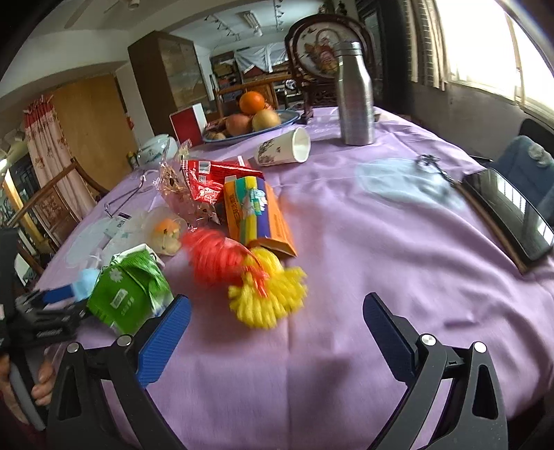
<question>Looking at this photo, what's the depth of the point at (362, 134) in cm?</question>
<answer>36.1</answer>
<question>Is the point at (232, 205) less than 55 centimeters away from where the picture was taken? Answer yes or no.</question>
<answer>Yes.</answer>
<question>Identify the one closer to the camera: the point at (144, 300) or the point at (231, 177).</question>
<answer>point at (144, 300)</answer>
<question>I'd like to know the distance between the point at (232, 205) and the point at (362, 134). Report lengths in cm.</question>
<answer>30.0</answer>
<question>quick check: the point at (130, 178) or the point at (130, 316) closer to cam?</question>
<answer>point at (130, 316)</answer>
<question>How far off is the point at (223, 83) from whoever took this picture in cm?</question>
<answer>366.9</answer>
